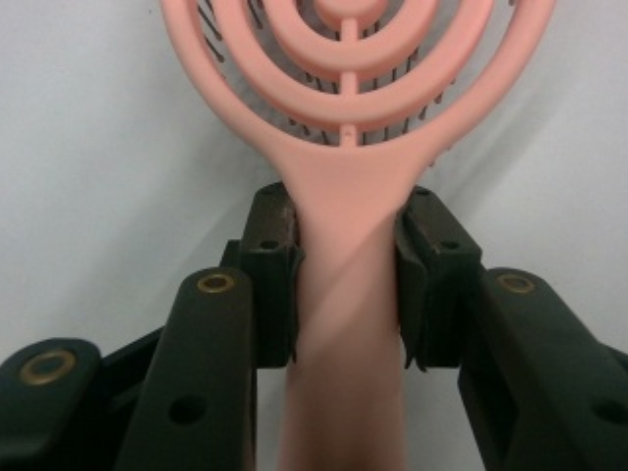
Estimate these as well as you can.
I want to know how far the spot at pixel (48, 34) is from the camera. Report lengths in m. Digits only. 0.118
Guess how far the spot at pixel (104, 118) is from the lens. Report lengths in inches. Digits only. 4.6
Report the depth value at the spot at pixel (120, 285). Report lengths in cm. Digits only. 11.4
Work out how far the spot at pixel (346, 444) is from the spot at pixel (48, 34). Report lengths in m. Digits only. 0.132
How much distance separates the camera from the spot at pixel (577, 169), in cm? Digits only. 11.2
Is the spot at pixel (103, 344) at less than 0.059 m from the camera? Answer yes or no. No
